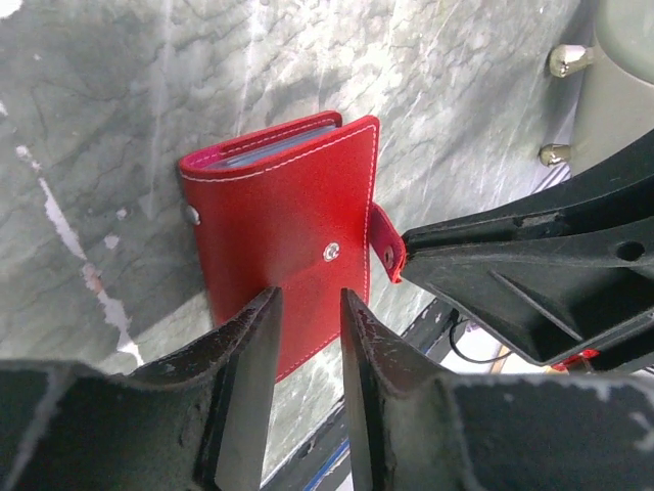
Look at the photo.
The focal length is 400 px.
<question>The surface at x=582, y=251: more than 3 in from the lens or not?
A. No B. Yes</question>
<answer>B</answer>
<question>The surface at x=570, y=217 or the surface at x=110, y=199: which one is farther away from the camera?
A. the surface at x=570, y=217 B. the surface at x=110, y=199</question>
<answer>A</answer>
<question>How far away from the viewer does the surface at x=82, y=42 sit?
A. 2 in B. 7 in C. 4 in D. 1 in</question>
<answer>C</answer>
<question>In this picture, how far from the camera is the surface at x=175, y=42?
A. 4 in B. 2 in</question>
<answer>A</answer>
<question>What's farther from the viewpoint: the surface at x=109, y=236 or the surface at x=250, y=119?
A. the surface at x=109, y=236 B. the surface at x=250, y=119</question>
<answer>B</answer>
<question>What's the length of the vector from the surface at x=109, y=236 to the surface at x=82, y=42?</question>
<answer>2 in</answer>
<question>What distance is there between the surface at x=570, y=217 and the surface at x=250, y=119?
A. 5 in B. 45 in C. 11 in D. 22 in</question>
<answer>A</answer>
